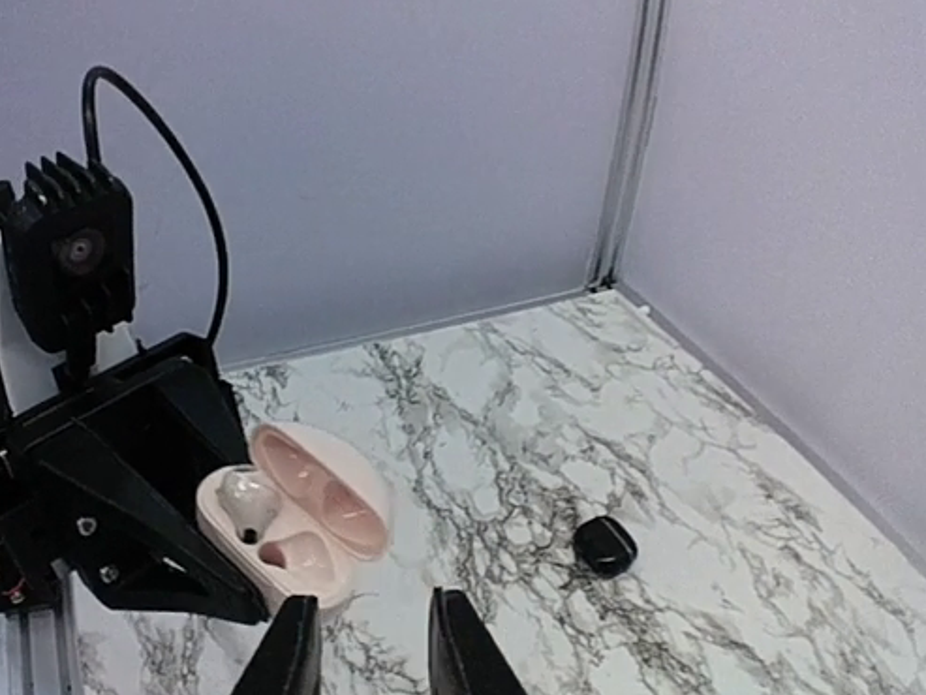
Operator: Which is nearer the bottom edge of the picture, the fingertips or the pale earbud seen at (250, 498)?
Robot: The fingertips
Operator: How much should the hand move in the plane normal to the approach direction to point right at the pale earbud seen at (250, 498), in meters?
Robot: 0.032 left; 0.029 down
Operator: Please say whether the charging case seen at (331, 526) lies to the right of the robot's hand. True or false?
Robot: False
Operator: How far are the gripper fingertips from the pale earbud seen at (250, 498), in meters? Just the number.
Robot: 0.072
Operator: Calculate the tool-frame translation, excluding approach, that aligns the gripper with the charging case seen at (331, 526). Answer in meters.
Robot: 0.011 left; 0.034 down
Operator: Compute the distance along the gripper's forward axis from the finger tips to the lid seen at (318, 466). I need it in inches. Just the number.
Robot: 2.4
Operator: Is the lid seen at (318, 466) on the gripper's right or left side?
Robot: left
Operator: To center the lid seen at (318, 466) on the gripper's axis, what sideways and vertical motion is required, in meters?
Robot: 0.014 left; 0.020 down
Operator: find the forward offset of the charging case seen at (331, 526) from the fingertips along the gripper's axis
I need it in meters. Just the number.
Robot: 0.053
